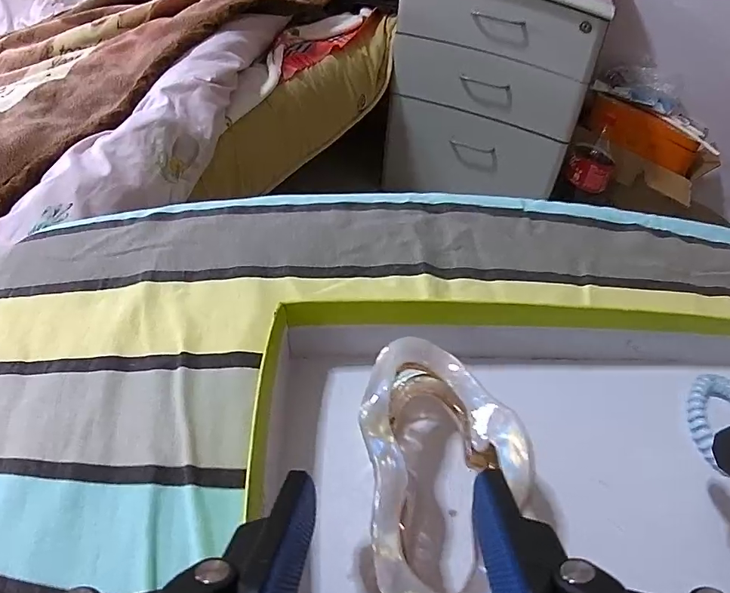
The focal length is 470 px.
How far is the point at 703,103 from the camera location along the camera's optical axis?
952mm

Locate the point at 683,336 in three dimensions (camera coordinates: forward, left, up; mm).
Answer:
(185, -152, -14)

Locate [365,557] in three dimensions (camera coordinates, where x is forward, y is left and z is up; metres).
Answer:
(0.136, 0.001, -0.085)

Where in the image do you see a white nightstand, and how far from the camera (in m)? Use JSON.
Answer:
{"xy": [497, 78], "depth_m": 0.803}

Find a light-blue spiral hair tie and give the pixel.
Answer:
[713,418]

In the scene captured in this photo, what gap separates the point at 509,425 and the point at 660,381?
0.386 feet

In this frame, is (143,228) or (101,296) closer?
(101,296)

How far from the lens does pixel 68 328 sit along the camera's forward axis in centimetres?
19.7

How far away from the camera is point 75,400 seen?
0.171 m

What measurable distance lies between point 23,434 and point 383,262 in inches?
7.51

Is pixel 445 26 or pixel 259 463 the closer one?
pixel 259 463

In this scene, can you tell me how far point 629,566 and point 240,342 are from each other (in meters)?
0.183

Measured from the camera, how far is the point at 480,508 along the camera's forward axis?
105mm

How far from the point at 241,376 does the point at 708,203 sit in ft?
4.841

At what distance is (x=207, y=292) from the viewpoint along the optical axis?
213 mm

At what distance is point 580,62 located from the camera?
2.306 ft

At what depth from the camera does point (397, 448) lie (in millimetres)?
128

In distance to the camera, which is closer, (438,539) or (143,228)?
(438,539)

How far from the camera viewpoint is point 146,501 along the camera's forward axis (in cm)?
14.5
